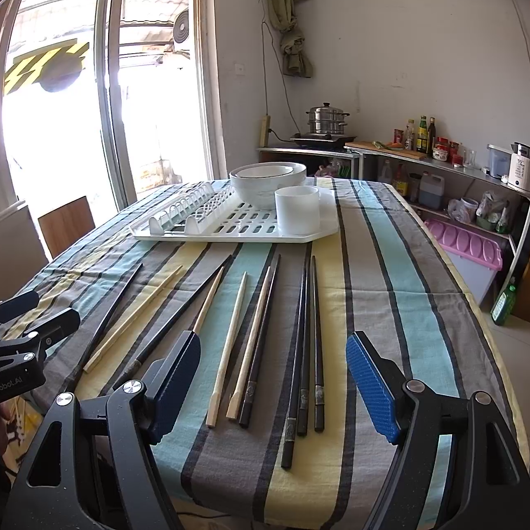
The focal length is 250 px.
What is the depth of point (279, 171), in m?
0.520
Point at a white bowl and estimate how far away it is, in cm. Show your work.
Position in the image: (255, 190)
Edge pixels: (235, 189), (303, 182)
Size in the image = √((303 − 235)² + (189 − 182)²) = 68 px
True size ≈ 13.0 cm
Depth = focal length × true size / size in the image = 250 × 13.0 / 68 = 47.8 cm
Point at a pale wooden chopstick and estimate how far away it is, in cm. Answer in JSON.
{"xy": [234, 404], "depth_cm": 17.2}
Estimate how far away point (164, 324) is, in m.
0.250
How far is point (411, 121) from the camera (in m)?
1.252
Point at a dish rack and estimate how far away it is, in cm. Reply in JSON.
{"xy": [193, 221], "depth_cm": 40.3}
